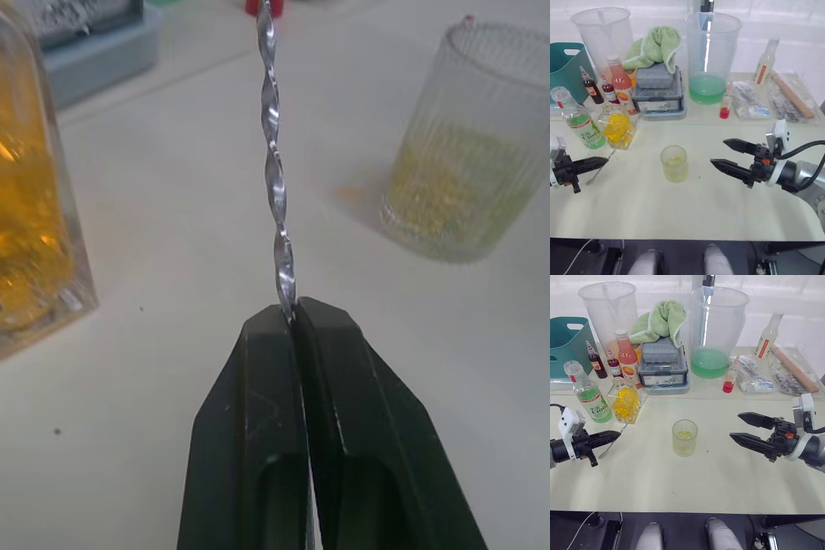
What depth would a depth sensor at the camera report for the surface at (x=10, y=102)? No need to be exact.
Along the camera's viewing axis, the surface at (x=10, y=102) is 12 cm out.
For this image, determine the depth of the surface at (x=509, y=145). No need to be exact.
The depth of the surface at (x=509, y=145) is 19 cm.
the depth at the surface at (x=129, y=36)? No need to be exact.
The camera sees the surface at (x=129, y=36) at a depth of 30 cm.
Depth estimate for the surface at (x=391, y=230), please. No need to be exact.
Looking through the camera, the surface at (x=391, y=230) is about 23 cm away.
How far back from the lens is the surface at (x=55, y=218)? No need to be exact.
The estimated depth of the surface at (x=55, y=218) from the camera is 15 cm.
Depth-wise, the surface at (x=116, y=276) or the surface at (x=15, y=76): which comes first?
Looking at the surface at (x=116, y=276) and the surface at (x=15, y=76), the camera sits closer to the surface at (x=15, y=76).
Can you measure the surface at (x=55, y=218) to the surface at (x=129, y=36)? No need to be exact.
The distance from the surface at (x=55, y=218) to the surface at (x=129, y=36) is 21 cm.
